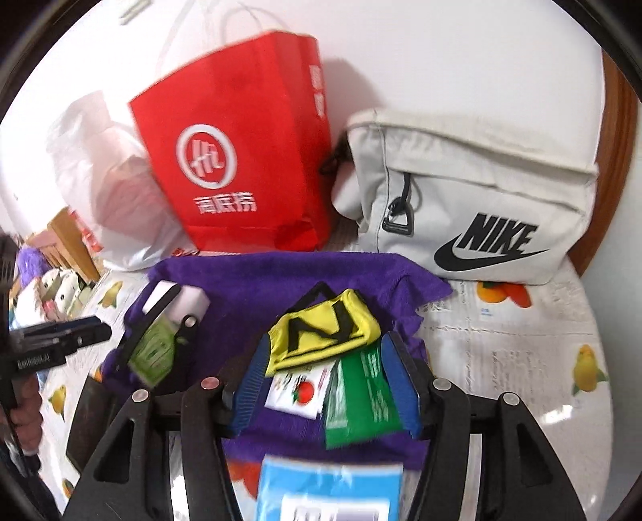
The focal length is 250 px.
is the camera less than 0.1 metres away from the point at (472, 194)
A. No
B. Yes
A
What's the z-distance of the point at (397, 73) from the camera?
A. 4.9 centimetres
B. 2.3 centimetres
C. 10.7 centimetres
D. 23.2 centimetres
D
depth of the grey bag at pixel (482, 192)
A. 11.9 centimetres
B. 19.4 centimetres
B
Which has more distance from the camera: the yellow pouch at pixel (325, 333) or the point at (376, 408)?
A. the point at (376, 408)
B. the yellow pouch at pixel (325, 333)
B
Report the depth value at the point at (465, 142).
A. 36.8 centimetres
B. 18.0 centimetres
B
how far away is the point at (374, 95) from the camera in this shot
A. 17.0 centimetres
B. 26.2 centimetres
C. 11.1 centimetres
B
